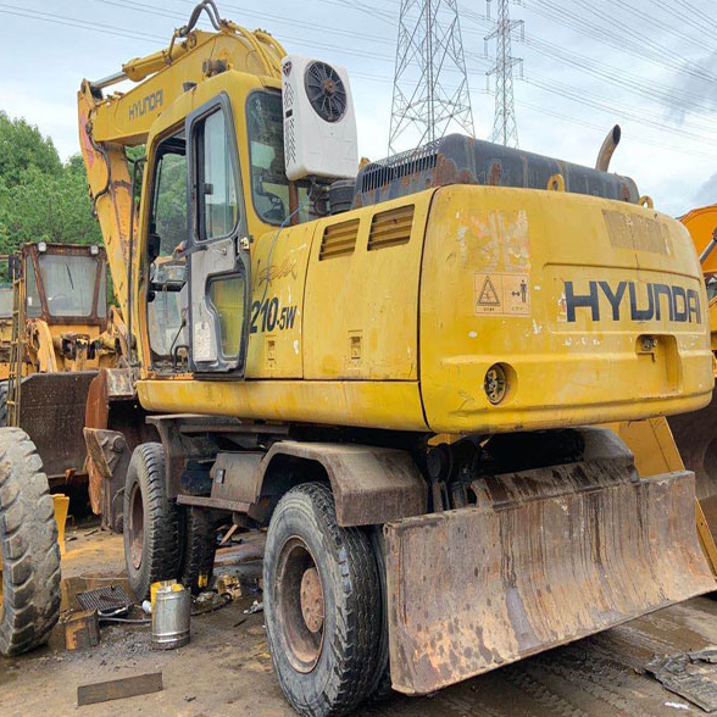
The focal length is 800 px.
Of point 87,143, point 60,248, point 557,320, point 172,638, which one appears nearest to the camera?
point 557,320

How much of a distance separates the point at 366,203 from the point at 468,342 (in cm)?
113

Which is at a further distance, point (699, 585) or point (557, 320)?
point (699, 585)

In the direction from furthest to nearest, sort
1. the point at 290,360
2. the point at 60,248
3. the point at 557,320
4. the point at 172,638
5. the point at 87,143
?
the point at 60,248
the point at 87,143
the point at 172,638
the point at 290,360
the point at 557,320

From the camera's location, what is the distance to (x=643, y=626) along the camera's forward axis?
470 cm

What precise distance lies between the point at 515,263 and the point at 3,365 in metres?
9.86

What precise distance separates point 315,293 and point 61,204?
74.2ft

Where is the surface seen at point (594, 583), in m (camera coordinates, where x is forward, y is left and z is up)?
(3.67, -1.10, -1.05)

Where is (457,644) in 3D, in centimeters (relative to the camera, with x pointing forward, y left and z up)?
(319, -40, -114)

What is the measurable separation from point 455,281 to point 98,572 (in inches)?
192

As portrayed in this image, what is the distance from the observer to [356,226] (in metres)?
3.45

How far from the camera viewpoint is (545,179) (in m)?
3.59

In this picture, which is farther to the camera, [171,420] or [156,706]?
[171,420]

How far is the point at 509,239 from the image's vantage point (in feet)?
10.1

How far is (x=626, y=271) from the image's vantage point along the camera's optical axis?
3.45m

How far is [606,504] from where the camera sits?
3.79 m

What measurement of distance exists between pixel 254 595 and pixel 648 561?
9.46ft

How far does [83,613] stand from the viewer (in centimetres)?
534

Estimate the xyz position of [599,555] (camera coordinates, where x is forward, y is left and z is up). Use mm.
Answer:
(3740, -1144, -935)

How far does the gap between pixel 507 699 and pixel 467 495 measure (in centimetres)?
105

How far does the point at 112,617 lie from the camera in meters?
5.23

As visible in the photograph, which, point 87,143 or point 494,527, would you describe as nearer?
point 494,527

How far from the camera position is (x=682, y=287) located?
3.77 m
